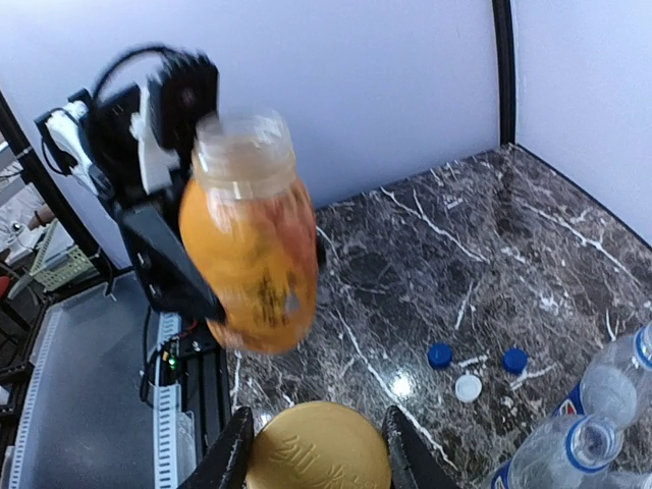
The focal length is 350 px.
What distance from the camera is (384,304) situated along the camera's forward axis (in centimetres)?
49.4

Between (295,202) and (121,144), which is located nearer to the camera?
(295,202)

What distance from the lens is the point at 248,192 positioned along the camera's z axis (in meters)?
0.12

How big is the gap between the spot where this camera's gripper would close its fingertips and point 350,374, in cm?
35.5

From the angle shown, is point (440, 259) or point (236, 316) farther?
point (440, 259)

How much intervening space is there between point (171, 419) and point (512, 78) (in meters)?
0.93

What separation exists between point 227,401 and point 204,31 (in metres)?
0.58

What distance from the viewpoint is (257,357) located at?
1.579 feet

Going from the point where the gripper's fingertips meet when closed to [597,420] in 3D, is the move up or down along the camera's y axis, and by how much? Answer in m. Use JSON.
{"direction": "down", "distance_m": 0.037}

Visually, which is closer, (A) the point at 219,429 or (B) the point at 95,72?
(A) the point at 219,429

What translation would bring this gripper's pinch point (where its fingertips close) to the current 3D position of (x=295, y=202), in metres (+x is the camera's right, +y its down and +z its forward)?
(-0.009, -0.069, 0.044)

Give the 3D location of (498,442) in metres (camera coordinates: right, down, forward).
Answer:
(0.200, 0.216, 0.306)

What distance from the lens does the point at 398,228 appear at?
60.4 centimetres

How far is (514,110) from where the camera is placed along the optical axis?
2.283 ft

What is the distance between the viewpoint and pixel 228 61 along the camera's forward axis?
21.12 inches

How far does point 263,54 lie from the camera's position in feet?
1.79

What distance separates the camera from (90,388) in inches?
19.71

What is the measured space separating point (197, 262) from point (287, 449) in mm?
87

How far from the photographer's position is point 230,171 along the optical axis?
0.12 metres

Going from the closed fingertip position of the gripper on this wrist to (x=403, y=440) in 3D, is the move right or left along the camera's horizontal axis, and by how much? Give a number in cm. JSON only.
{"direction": "right", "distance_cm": 2.1}

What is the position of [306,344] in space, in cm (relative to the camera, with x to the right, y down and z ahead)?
(-1.5, 13.9, 47.8)

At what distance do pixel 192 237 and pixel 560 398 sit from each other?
42.2 centimetres

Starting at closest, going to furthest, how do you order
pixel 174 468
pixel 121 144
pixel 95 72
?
1. pixel 121 144
2. pixel 174 468
3. pixel 95 72

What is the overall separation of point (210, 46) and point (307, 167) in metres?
0.30

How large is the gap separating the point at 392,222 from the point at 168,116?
0.50 m

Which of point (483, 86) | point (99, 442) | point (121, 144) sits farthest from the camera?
point (483, 86)

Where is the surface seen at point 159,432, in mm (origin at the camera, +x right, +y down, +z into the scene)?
(-224, 266, 415)
